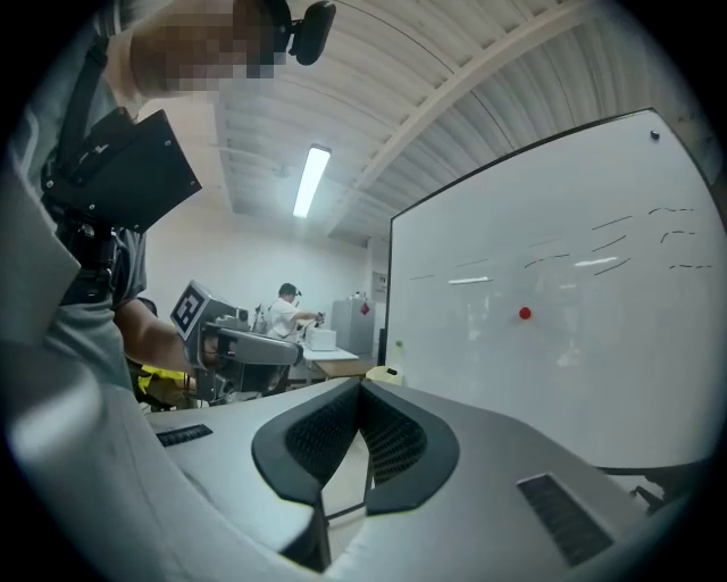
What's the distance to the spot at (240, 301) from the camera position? 281 cm.
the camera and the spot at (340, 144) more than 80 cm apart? Yes.
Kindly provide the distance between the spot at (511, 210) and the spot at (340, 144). 222 cm.
